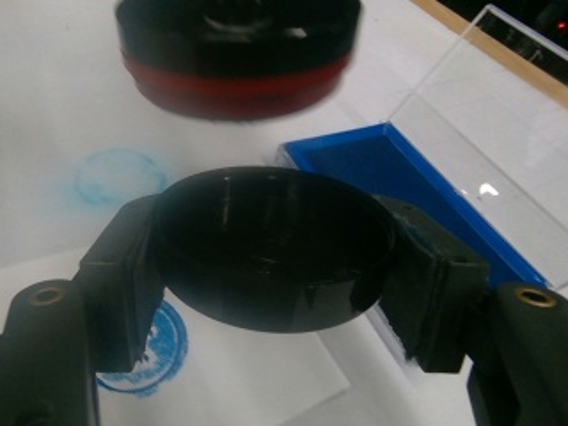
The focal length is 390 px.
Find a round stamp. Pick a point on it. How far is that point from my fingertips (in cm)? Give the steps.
Where the fingertips would meet: at (265, 235), depth ≈ 11.2 cm
Round stamp: at (158, 368), depth ≈ 15.5 cm
Forward = object depth − fingertip depth = 15.5 − 11.2 = 4.3 cm
Right of the fingertips ≈ -4.0 cm
Down from the fingertips ≈ 5.6 cm
Total distance = √(forward² + right² + down²) = √(4.3² + (-4.0)² + 5.6²) = 8.1 cm
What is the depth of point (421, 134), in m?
0.286
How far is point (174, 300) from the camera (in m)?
0.174
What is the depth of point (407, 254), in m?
0.079
